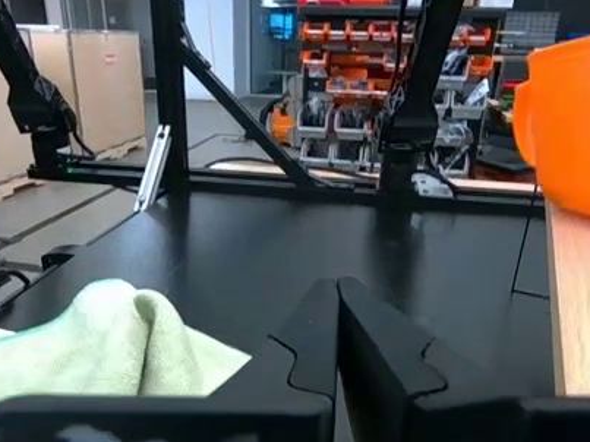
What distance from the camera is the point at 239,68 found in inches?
189.79

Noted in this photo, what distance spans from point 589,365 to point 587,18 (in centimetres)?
399.0

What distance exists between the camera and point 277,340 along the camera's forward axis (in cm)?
7.4

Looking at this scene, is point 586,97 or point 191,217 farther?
point 191,217

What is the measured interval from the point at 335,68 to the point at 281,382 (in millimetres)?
2245

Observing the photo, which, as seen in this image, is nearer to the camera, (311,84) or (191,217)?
(191,217)

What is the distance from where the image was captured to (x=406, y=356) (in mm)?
68

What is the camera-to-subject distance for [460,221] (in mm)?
657

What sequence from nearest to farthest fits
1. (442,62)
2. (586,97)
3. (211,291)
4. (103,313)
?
(586,97) < (103,313) < (211,291) < (442,62)

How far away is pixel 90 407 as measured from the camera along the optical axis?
0.035m

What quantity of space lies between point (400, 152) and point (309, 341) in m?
0.665

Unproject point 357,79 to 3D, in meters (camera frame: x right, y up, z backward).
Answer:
(0.285, 0.643, -2.157)

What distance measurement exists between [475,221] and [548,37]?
3.391 m

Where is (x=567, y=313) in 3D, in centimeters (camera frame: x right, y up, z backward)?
(10.2, -3.5, -17.9)

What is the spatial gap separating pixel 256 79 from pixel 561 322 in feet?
16.289

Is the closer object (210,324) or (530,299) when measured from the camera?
(210,324)

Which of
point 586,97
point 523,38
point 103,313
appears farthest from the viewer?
point 523,38

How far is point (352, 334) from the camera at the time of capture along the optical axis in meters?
0.084

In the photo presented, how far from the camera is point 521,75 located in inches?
89.65

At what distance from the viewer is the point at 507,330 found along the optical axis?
419 mm

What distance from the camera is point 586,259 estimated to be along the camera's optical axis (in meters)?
0.222

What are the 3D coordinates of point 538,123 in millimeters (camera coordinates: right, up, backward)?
(141, 57, -277)

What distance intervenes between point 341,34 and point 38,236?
189.6 centimetres
